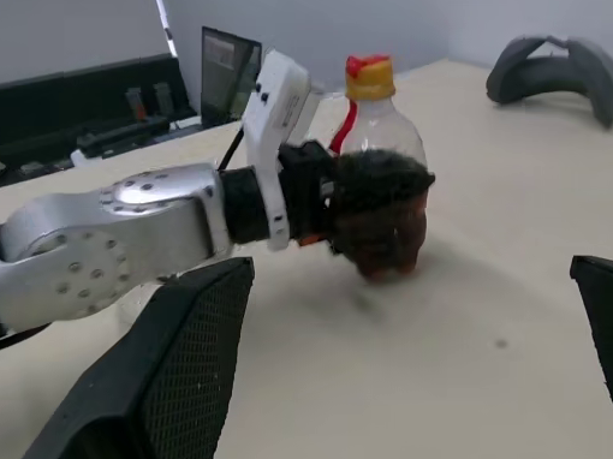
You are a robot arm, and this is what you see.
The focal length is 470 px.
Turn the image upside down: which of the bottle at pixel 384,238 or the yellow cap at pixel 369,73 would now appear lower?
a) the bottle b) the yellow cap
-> b
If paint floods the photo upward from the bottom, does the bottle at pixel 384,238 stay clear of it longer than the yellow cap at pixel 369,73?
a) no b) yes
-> a
